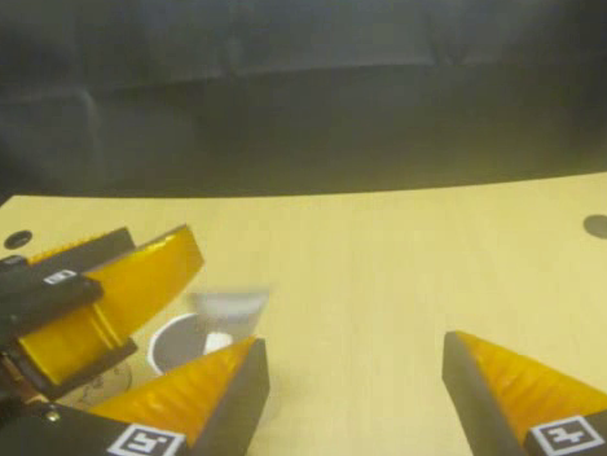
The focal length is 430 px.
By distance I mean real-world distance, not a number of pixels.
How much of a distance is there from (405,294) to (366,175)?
1.043 ft

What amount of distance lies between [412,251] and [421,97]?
0.923 feet

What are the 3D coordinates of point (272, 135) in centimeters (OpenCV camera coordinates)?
(-5.3, -17.0, 66.7)

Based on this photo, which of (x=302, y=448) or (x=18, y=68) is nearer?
(x=302, y=448)

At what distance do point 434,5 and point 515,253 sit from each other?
0.401 meters

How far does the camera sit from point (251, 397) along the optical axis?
13.7 centimetres

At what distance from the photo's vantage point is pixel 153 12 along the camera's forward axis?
58.3 centimetres

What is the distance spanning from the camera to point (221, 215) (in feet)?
1.901

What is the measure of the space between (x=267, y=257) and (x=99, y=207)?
12.85 inches

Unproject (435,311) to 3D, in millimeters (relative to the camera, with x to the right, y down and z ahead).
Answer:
(123, 95, 381)

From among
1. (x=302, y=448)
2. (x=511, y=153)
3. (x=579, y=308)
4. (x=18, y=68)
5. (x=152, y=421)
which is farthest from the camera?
(x=18, y=68)

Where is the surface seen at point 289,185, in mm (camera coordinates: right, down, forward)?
(-25, -81, 714)

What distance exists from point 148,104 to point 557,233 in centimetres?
68.4

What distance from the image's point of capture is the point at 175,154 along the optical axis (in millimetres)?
727

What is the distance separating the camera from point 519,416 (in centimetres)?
9.0

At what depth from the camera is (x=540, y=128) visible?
55.7 centimetres

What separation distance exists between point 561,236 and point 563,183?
0.141 meters

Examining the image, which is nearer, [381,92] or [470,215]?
[470,215]

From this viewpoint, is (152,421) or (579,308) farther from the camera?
(579,308)

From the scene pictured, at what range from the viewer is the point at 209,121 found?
0.676m

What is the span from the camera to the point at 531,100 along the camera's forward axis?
534 mm

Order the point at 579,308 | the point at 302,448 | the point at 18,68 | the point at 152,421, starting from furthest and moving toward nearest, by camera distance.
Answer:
1. the point at 18,68
2. the point at 579,308
3. the point at 302,448
4. the point at 152,421

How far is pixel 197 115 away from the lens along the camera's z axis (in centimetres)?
67.4
